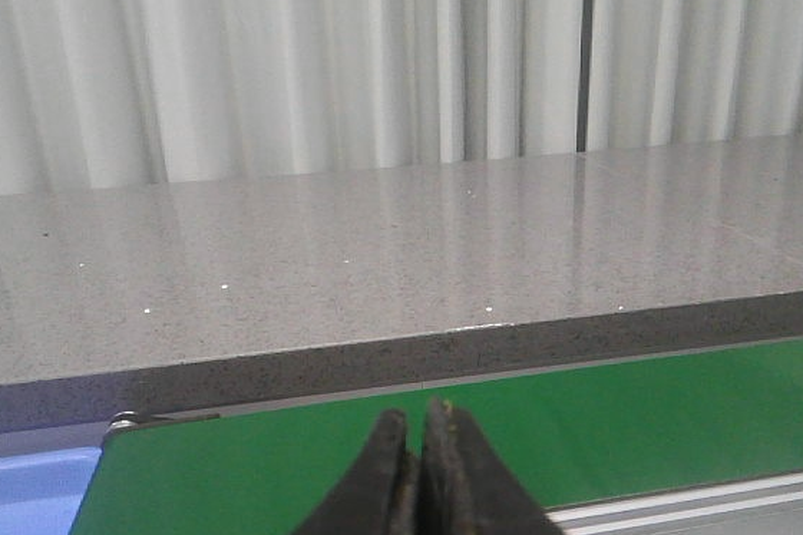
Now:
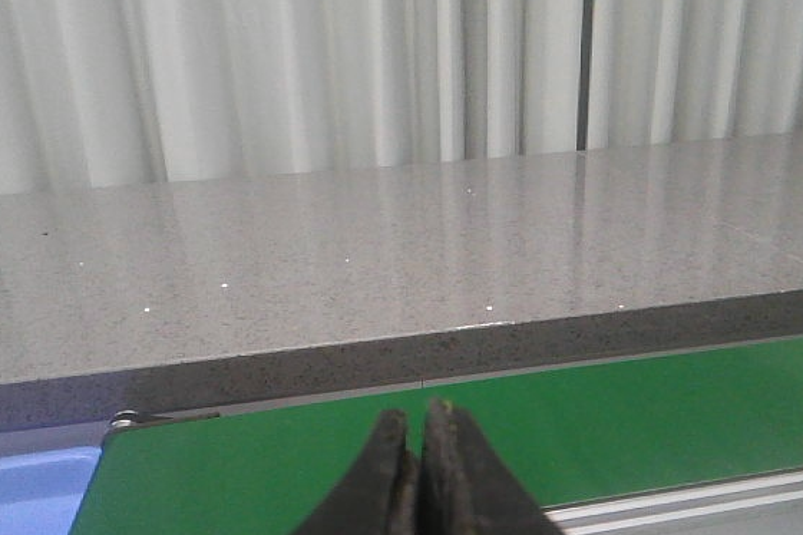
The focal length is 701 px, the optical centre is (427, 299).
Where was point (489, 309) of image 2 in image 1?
[489, 310]
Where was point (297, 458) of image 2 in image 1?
[297, 459]
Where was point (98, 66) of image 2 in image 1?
[98, 67]
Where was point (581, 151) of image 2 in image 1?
[581, 153]
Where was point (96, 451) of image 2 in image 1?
[96, 451]
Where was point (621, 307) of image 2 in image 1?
[620, 309]
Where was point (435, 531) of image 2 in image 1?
on the gripper
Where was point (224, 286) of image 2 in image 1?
[224, 287]
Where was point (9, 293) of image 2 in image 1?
[9, 294]
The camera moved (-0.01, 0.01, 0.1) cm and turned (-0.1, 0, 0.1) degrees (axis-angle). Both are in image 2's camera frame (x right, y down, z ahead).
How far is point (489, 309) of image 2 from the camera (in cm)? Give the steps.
In image 1: (489, 310)
Lens distortion: small
With the camera's turn undone = (489, 310) rotated by (0.1, 0, -0.1) degrees = (489, 309)
Parallax in x = 489 - 489 = 0 px, too small to triangulate
Estimated depth ≈ 60.2 cm
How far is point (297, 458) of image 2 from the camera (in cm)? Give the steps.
In image 1: (297, 459)
Lens distortion: small
With the camera's turn undone = (297, 459) rotated by (0.1, 0, -0.1) degrees = (297, 458)
Parallax in x = 297 - 297 = 0 px, too small to triangulate
Estimated depth ≈ 45.4 cm
